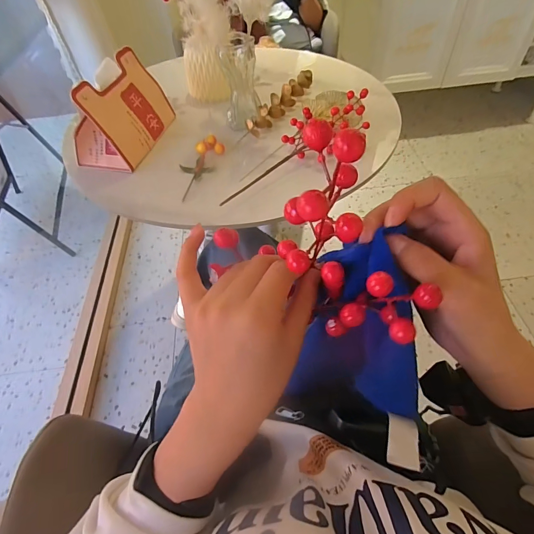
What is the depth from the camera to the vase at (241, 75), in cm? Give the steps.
Edges: (232, 32), (246, 128)
Physical size across the view ≈ 18.2 cm
Apparent size = √((246 − 232)² + (128 − 32)²) = 97 px
Focal length ≈ 350 px
Distance from the camera = focal length × physical size / apparent size = 350 × 18.2 / 97 = 65.7 cm
